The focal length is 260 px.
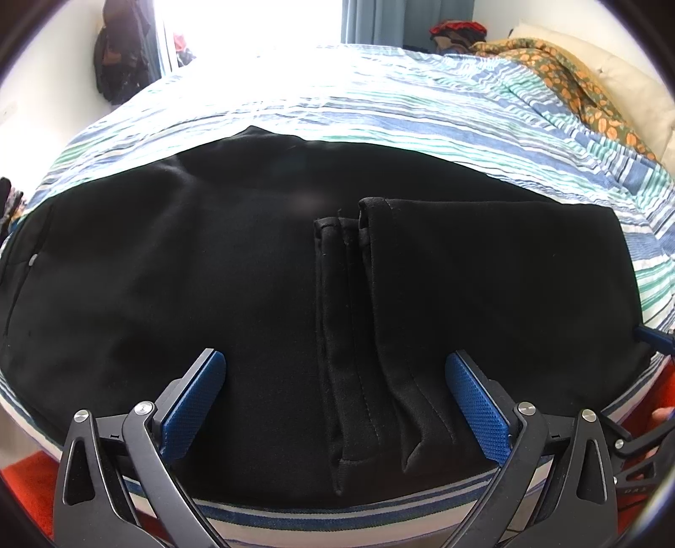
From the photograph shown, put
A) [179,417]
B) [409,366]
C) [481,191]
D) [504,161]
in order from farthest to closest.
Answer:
[504,161] > [481,191] > [409,366] > [179,417]

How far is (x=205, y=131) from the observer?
0.26 meters

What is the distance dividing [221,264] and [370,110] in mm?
308

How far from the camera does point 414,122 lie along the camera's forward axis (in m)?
0.30

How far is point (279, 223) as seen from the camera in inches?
5.74

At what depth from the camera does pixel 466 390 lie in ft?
0.28

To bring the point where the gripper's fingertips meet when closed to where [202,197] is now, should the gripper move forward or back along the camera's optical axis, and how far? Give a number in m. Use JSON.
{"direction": "forward", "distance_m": 0.024}

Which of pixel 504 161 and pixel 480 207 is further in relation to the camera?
pixel 504 161

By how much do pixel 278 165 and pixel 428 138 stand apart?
7.84 inches

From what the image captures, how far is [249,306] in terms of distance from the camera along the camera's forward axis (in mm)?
118

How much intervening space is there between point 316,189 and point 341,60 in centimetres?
90.1

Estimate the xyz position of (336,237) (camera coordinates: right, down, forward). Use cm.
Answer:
(0.1, -2.1, 13.1)

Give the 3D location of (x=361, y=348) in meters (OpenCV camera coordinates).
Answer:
(0.011, 0.029, 0.104)

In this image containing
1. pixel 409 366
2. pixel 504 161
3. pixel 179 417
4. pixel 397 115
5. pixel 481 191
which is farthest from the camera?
pixel 397 115

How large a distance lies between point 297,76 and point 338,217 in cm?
51.4

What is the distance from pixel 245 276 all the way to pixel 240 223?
38 mm

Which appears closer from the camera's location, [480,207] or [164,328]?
[164,328]

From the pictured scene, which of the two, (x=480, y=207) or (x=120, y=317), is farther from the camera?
(x=480, y=207)

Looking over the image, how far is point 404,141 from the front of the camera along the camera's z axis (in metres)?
0.25

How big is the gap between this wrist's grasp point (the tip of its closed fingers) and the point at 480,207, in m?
0.12

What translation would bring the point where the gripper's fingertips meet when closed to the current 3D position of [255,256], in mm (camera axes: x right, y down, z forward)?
(-41, -46, 3)

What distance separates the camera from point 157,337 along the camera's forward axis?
10.5 centimetres

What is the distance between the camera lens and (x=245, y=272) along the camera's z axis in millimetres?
128

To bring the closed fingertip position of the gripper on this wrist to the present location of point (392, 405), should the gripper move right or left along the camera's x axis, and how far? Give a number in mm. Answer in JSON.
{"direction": "right", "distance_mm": 23}

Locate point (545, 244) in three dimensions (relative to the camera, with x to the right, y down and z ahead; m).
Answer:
(0.136, -0.022, 0.125)

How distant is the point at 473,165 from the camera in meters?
0.23

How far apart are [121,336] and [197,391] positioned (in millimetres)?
65
